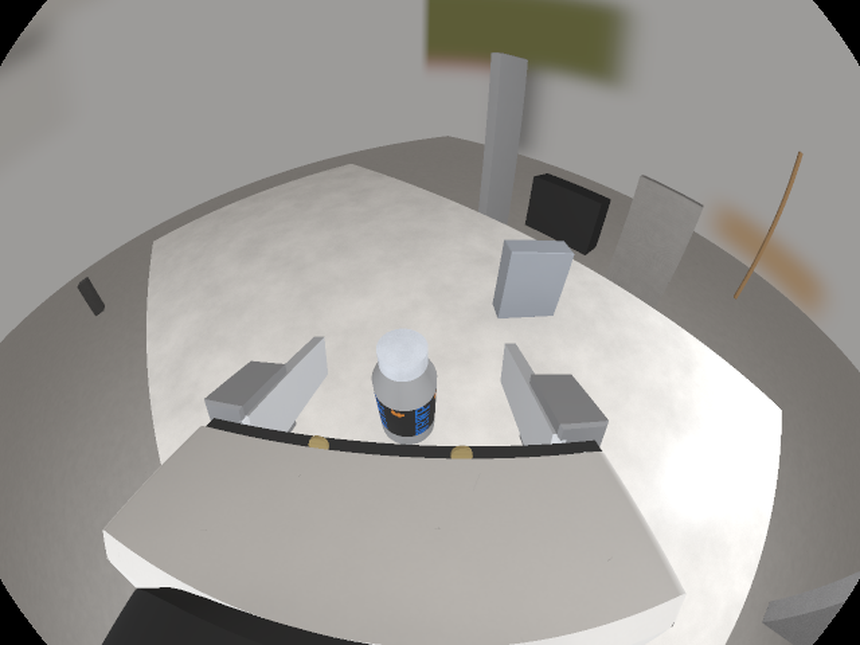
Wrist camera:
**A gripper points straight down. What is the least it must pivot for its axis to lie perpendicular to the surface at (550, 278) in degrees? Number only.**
90

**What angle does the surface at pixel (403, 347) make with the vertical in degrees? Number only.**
90

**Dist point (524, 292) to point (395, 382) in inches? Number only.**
7

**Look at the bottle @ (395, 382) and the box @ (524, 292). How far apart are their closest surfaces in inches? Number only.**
5

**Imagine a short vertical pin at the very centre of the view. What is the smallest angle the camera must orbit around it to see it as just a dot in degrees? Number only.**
46

